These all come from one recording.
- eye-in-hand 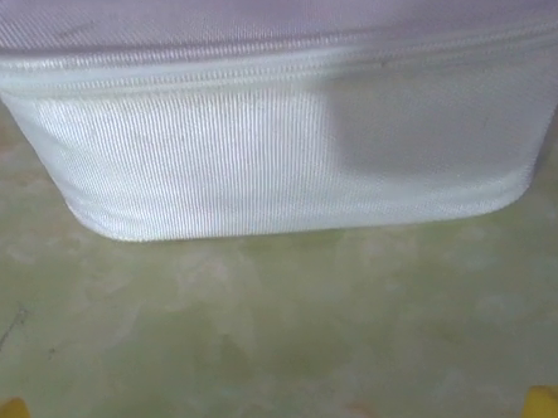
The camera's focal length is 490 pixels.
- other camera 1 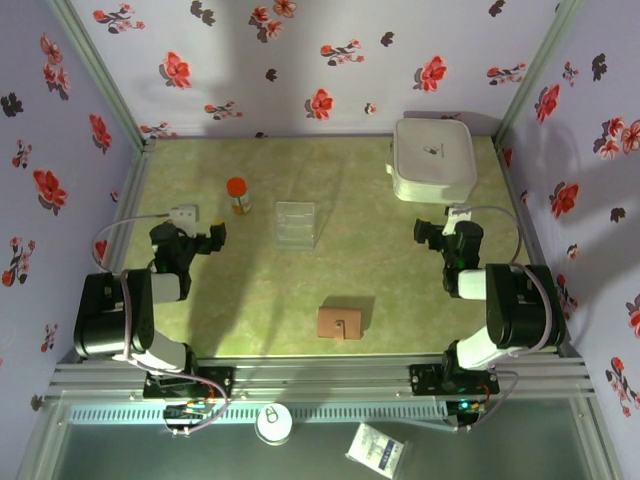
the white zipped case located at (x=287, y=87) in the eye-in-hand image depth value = 0.165 m
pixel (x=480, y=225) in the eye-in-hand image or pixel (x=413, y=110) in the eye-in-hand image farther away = pixel (x=480, y=225) in the eye-in-hand image
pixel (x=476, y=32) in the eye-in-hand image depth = 0.155 m
